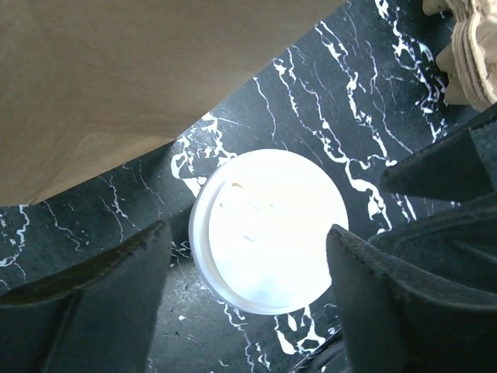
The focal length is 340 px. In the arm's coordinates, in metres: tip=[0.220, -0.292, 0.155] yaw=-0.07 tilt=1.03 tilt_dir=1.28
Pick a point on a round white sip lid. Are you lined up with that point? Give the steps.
Round white sip lid: at (269, 207)
Spot straight below the gripper: (235, 229)
Error right in the image ≈ 0.018 m
Error up in the image ≈ 0.011 m
Image right, in the arm's axes = (cos(yaw), sin(yaw)) = (cos(-0.07), sin(-0.07)) = (0.998, -0.070)
Image up, in the arm's axes = (-sin(yaw), cos(yaw)) = (0.070, 0.998)
Move = error right × image right + error up × image up = 0.018 × (0.998, -0.070) + 0.011 × (0.070, 0.998) = (0.019, 0.010) m
Goal = tip + move = (0.220, -0.292) + (0.019, 0.010) = (0.239, -0.282) m
Distance to move = √(0.019² + 0.010²) = 0.021 m
Lined up (within 0.02 m)? 0.021 ≥ 0.02, so no
